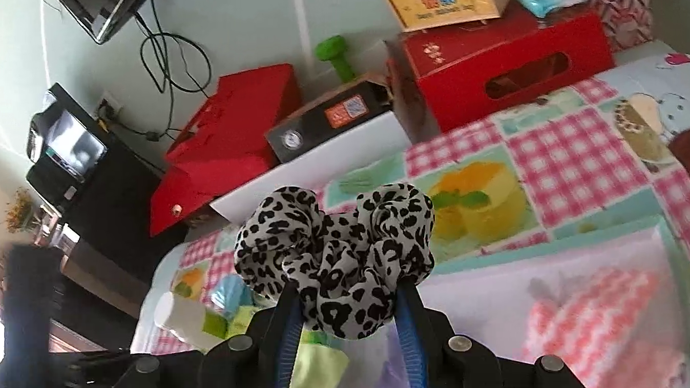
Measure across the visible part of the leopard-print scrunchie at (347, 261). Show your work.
Actual size ≈ 8.0 cm
Edges: (235, 265), (433, 259)
Apparent size = √((433 - 235)² + (265 - 259)²) = 198 px
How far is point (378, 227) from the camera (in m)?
0.125
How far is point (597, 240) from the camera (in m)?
0.187
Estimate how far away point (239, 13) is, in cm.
59.1
